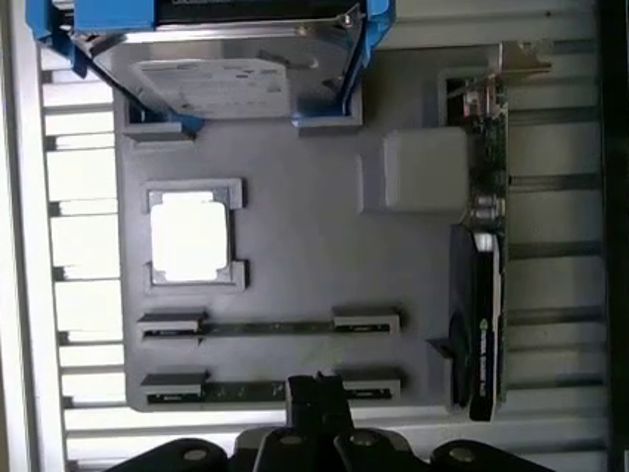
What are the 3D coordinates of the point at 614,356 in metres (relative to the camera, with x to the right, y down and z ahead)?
(0.171, 0.069, 0.343)

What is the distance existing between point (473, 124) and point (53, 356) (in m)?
0.27

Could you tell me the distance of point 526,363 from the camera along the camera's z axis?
35.5cm

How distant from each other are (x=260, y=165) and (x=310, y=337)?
104 mm

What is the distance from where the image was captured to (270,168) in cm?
33.6

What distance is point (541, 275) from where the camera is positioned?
0.35 m

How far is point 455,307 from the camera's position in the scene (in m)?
0.31

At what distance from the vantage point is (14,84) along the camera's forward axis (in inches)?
13.41

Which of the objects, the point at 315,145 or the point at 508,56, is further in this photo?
the point at 315,145

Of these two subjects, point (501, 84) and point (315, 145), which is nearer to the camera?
point (501, 84)

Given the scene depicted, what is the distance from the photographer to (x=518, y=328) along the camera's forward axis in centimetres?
35.4

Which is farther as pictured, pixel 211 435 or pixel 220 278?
pixel 211 435

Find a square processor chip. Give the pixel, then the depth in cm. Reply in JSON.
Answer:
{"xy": [192, 238], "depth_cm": 32.2}

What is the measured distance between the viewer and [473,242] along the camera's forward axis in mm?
270

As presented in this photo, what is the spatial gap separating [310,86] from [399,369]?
17.4cm

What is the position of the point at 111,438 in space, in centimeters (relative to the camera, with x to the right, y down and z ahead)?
(-12.5, 12.5, 34.8)

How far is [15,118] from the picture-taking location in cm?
34.1

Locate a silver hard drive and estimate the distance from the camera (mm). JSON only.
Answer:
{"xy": [219, 75], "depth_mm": 236}

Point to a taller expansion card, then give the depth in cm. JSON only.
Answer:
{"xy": [482, 241], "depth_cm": 27.4}

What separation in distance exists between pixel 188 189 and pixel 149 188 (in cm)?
2.2

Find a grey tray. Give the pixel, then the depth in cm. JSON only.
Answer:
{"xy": [301, 241], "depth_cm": 33.8}
